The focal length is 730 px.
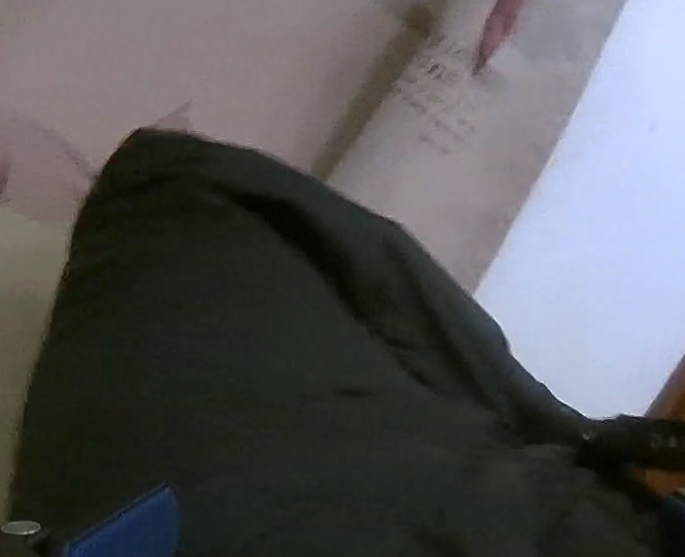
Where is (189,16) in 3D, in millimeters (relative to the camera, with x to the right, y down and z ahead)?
(-135, -225, 593)

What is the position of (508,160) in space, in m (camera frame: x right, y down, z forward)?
(0.172, -0.126, 0.752)

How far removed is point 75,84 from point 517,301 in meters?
0.56

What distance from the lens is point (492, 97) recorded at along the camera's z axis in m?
0.71

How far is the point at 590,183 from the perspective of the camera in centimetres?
84.4

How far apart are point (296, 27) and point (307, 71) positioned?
43mm

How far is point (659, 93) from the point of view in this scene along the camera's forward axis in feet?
2.72

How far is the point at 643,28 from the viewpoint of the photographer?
78.9 cm

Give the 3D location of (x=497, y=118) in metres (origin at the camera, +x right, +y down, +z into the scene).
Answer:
(0.155, -0.164, 0.726)

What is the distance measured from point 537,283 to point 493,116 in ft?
0.78

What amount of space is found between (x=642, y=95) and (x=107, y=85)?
61.3 cm

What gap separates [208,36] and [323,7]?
10.8cm

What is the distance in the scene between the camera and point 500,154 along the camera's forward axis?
74.5 cm

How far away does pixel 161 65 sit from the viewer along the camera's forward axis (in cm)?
60.2

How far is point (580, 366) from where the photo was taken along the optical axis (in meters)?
0.95

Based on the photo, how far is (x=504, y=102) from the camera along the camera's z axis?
721 mm

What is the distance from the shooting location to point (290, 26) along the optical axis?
2.077 ft
